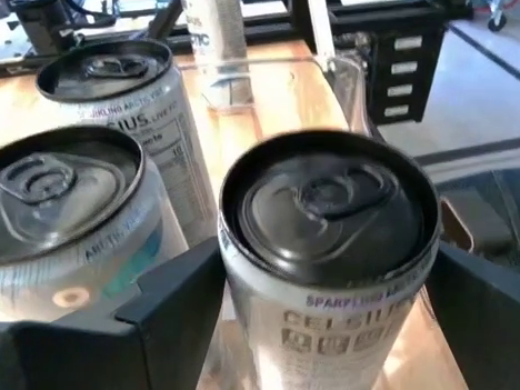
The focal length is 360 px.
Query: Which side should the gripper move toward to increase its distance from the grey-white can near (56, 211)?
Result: right
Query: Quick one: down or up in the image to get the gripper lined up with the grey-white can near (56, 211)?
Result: up
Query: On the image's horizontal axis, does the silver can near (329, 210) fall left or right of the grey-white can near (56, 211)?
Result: right
